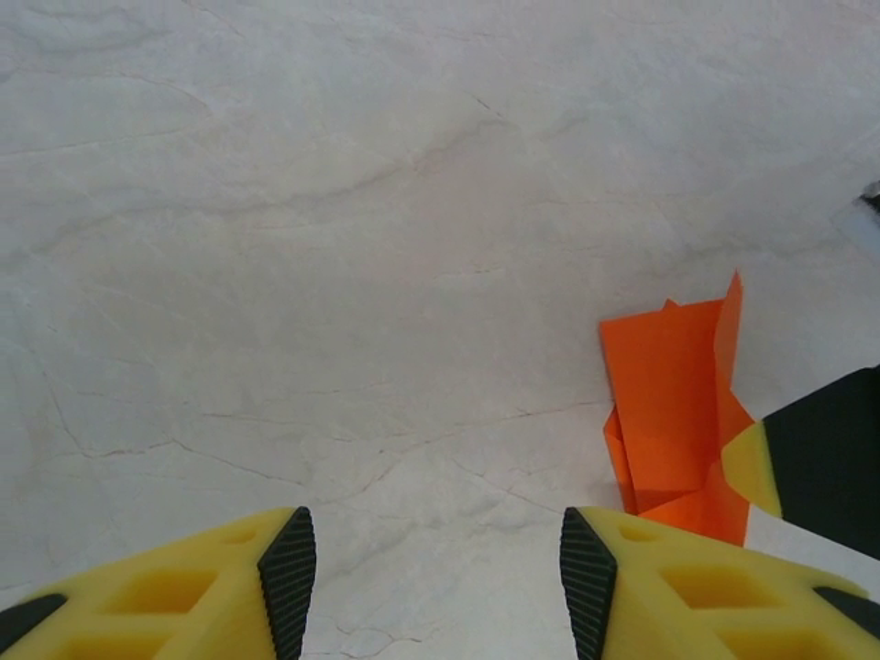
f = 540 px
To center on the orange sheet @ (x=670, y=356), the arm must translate right.
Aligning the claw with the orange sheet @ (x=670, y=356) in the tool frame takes 13.3 centimeters to the right and 7.2 centimeters down.
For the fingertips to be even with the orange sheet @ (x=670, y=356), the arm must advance 19.5 centimeters.
